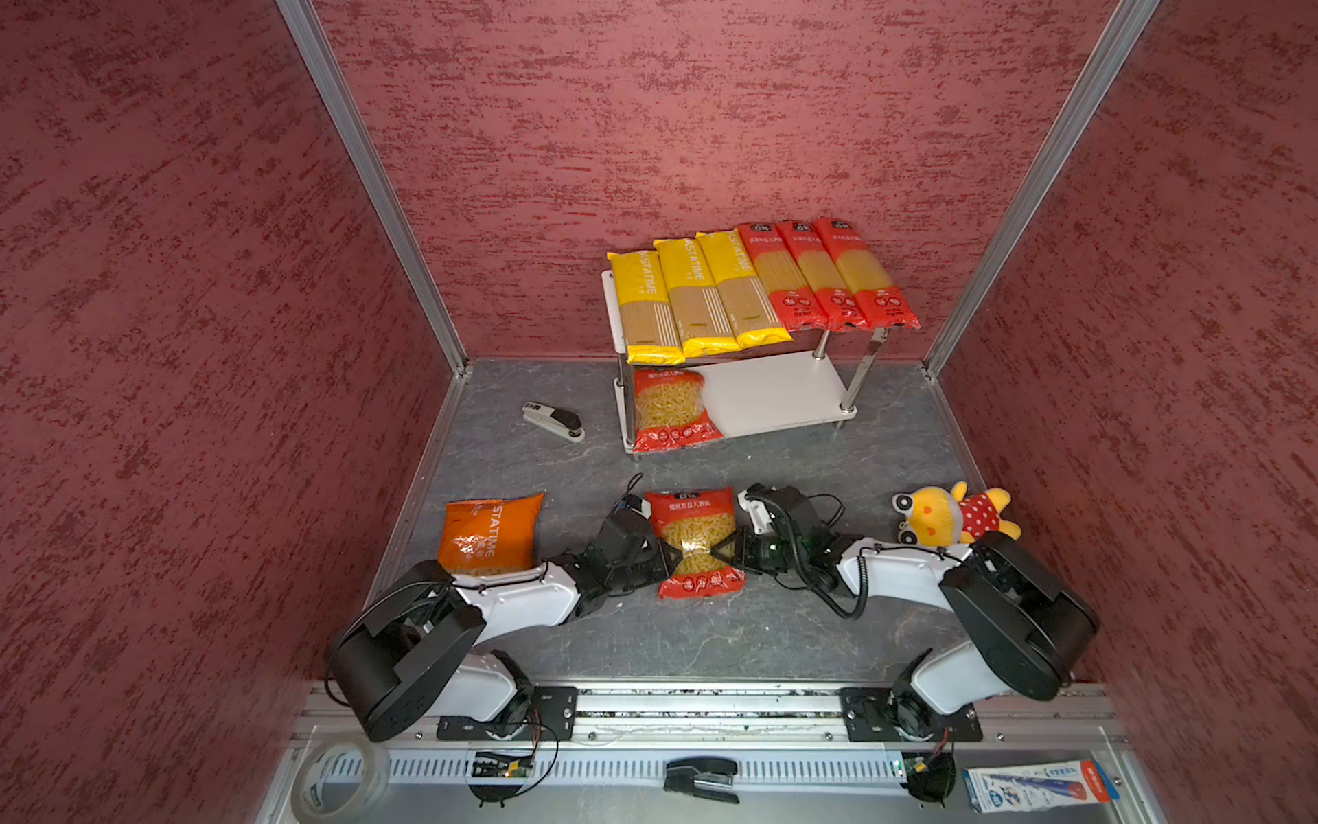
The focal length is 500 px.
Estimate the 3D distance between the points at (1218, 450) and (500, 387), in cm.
123.0
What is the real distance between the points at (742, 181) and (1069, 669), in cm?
83.1
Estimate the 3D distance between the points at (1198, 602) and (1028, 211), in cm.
69.0
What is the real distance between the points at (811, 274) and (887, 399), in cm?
46.8
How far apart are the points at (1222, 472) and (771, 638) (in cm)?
63.7
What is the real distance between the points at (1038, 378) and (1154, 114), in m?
0.42
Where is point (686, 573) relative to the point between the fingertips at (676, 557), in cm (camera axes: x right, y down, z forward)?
1.8, 1.6, -3.3
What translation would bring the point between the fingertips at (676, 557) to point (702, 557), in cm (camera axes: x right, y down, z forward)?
4.6, -0.3, -0.7
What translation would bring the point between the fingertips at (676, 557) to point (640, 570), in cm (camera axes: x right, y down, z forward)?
-5.6, -1.6, -12.0
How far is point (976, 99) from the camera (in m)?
0.81
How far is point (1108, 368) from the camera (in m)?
0.77
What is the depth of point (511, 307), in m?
1.14
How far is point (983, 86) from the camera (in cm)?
79.5
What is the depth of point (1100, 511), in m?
0.79
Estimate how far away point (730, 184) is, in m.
0.91
